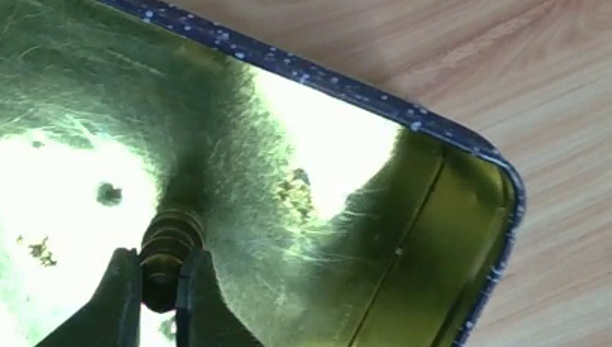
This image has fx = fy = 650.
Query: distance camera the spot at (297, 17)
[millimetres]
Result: 184 mm.
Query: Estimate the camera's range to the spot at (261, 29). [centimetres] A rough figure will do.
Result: 18 cm.
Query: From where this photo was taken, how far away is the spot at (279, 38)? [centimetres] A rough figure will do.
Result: 18 cm.
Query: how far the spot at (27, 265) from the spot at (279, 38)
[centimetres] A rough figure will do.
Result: 10 cm.
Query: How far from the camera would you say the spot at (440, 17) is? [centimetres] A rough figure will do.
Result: 19 cm.
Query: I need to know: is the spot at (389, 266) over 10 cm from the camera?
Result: Yes.
